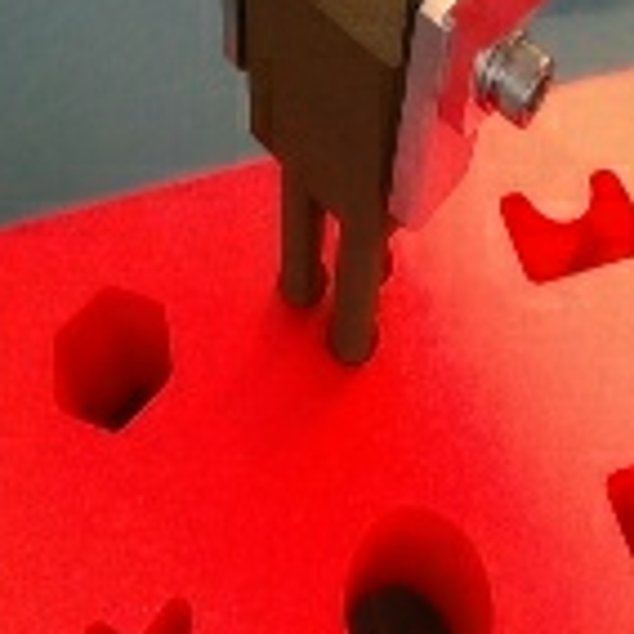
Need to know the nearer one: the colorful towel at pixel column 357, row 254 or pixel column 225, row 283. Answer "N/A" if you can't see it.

N/A

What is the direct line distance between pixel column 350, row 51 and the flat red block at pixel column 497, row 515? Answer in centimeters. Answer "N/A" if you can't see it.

10.1 centimetres.

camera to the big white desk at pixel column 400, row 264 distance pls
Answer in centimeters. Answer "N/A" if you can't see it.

N/A

